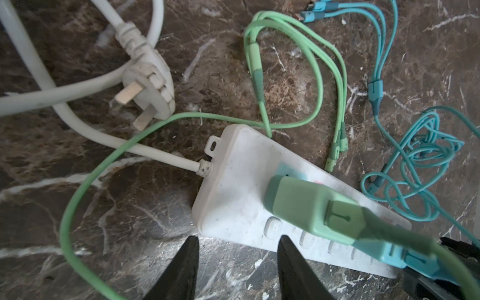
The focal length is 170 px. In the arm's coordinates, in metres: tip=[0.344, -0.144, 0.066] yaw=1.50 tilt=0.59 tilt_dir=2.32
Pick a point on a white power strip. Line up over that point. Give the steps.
White power strip: at (230, 215)
Where the gripper would land: (223, 225)
Gap right in the image ≈ 0.006 m
Gap up in the image ≈ 0.005 m
Image right, in the arm's axes = (cos(yaw), sin(yaw)) = (cos(1.50), sin(1.50)) = (0.071, 0.997)
Image up, in the arm's axes = (-sin(yaw), cos(yaw)) = (-0.997, 0.071)
Move = gap right · image right + gap up · image up = 0.006 · (0.071, 0.997) + 0.005 · (-0.997, 0.071) = (-0.005, 0.006) m
New position = tip + move = (0.344, -0.144) + (-0.005, 0.006) = (0.339, -0.138) m
Length of the move = √((-0.005)² + 0.006²) = 0.008 m
Already lined up (within 0.02 m)? 0.008 < 0.02, so yes
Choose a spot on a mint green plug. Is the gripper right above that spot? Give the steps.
Mint green plug: at (297, 199)
Where the gripper would land: (223, 225)
Gap right in the image ≈ 0.040 m
Gap up in the image ≈ 0.020 m
Image right, in the arm's axes = (cos(yaw), sin(yaw)) = (cos(1.50), sin(1.50)) = (0.071, 0.997)
Image up, in the arm's axes = (-sin(yaw), cos(yaw)) = (-0.997, 0.071)
Move = gap right · image right + gap up · image up = 0.040 · (0.071, 0.997) + 0.020 · (-0.997, 0.071) = (-0.017, 0.041) m
New position = tip + move = (0.344, -0.144) + (-0.017, 0.041) = (0.327, -0.103) m
Length of the move = √((-0.017)² + 0.041²) = 0.044 m
Lined up (within 0.02 m)? 0.044 ≥ 0.02, so no
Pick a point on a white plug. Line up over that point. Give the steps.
White plug: at (147, 80)
Where the gripper would land: (223, 225)
Gap right in the image ≈ -0.044 m
Gap up in the image ≈ 0.086 m
Image right, in the arm's axes = (cos(yaw), sin(yaw)) = (cos(1.50), sin(1.50)) = (0.071, 0.997)
Image up, in the arm's axes = (-sin(yaw), cos(yaw)) = (-0.997, 0.071)
Move = gap right · image right + gap up · image up = -0.044 · (0.071, 0.997) + 0.086 · (-0.997, 0.071) = (-0.089, -0.038) m
New position = tip + move = (0.344, -0.144) + (-0.089, -0.038) = (0.255, -0.182) m
Length of the move = √((-0.089)² + (-0.038)²) = 0.097 m
Already lined up (within 0.02 m)? 0.097 ≥ 0.02, so no
